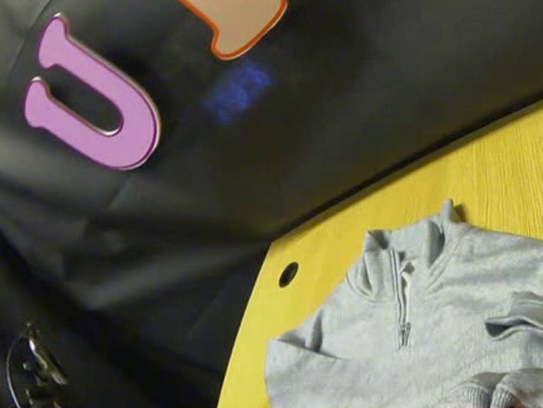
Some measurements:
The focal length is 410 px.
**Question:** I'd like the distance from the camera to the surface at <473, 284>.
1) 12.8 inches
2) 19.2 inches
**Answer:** 1

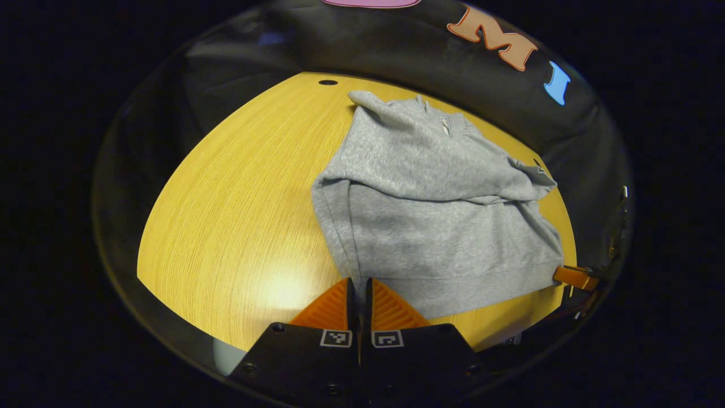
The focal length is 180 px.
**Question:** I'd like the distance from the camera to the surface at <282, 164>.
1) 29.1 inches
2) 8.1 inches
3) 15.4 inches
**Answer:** 2

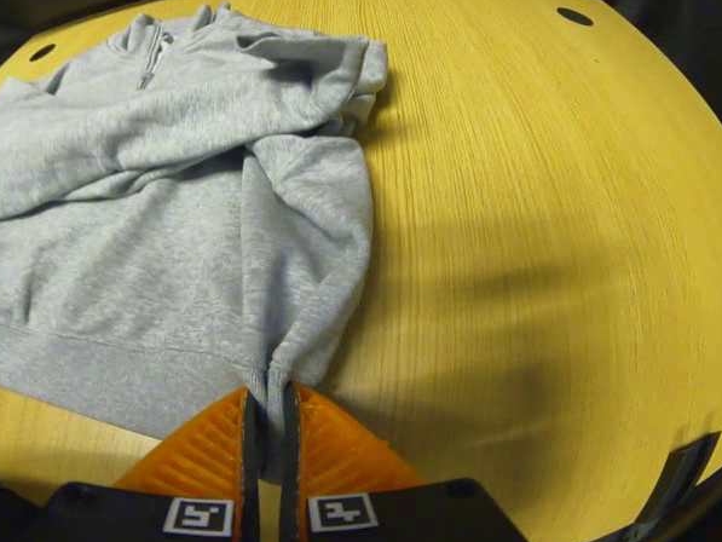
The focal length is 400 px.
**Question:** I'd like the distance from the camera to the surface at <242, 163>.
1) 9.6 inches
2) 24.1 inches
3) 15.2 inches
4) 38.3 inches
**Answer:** 1

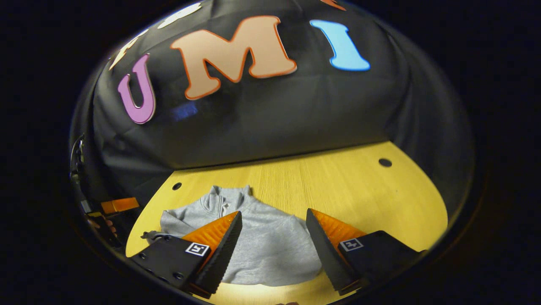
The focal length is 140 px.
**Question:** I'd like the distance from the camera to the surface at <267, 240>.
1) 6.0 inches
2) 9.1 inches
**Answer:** 2

